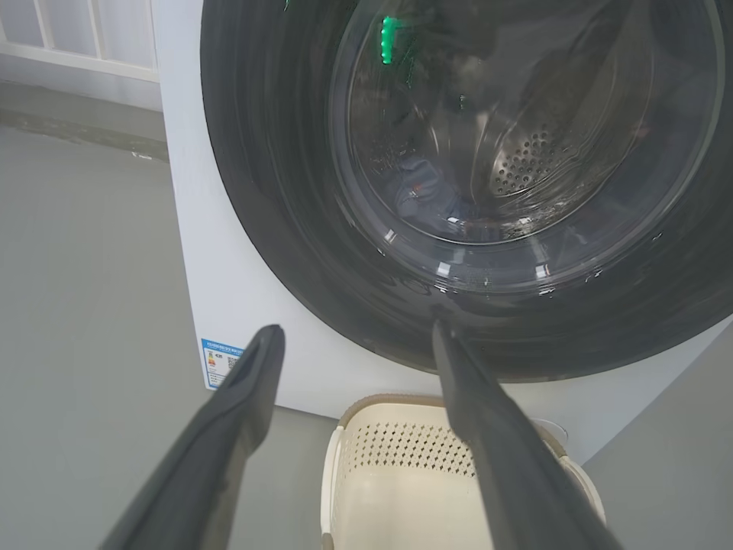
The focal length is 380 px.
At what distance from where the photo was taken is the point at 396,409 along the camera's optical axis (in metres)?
0.463

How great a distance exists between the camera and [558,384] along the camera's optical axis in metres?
0.434

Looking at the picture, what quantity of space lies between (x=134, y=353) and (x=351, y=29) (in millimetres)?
566

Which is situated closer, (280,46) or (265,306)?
(280,46)

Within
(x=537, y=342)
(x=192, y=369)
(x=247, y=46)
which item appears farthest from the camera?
(x=192, y=369)

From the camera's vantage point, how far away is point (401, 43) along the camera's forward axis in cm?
28.7

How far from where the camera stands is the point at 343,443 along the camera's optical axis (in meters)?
0.432

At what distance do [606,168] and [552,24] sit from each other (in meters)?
0.132

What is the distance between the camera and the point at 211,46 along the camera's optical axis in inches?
9.95

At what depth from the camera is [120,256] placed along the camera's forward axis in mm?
744

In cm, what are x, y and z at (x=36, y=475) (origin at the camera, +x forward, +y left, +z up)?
(43.3, 39.3, -23.9)

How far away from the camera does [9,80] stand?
1.064 metres

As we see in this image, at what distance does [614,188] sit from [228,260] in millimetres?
374

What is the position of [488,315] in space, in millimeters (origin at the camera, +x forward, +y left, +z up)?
(362, -118, -40)

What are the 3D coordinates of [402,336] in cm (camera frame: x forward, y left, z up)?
(36.9, -3.5, -6.1)

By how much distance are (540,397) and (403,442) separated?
182 millimetres

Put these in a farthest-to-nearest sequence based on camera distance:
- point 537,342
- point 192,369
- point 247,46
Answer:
point 192,369 → point 537,342 → point 247,46

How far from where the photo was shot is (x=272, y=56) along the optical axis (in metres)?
0.257

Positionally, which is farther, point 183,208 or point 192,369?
point 192,369

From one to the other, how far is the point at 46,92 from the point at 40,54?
0.482ft

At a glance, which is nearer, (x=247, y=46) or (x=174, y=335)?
(x=247, y=46)

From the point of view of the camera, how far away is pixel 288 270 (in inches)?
13.46

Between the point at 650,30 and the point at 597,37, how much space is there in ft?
0.108
